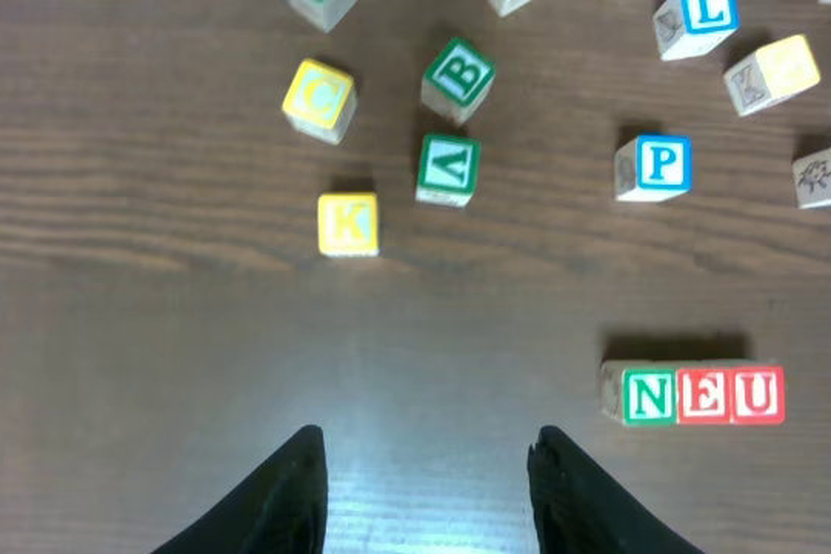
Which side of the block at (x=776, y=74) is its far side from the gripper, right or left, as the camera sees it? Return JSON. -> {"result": "right"}
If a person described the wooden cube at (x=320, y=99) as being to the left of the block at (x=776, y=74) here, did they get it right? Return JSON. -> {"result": "yes"}
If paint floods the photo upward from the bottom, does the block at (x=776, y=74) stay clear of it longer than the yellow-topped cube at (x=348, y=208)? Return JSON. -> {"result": "yes"}
